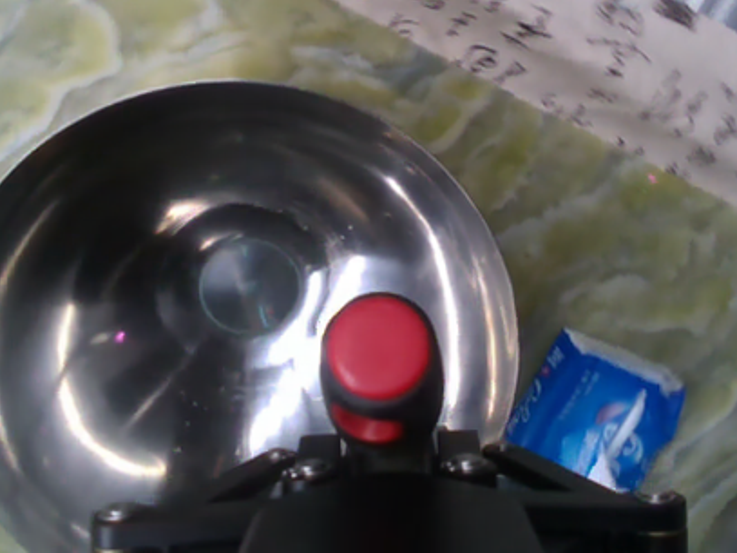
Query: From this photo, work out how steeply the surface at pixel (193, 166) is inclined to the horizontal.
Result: About 53 degrees.
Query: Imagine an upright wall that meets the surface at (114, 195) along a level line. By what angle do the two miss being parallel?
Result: About 40 degrees.
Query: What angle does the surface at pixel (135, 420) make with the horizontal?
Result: About 47 degrees.
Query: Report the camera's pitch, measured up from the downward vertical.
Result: About 19 degrees.
